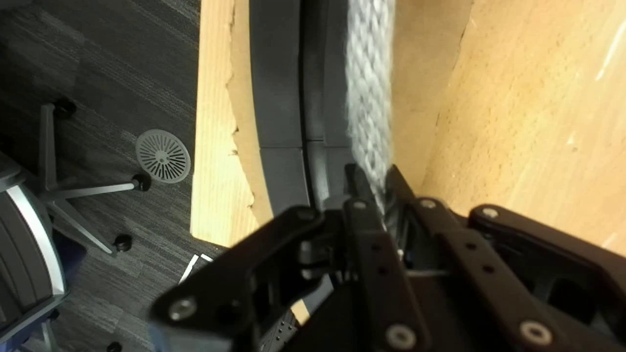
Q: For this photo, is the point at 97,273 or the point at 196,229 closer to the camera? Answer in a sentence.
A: That's the point at 196,229.
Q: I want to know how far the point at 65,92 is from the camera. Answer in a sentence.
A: The depth is 137.8 centimetres.
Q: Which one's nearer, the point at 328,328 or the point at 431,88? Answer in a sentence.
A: The point at 328,328 is closest.
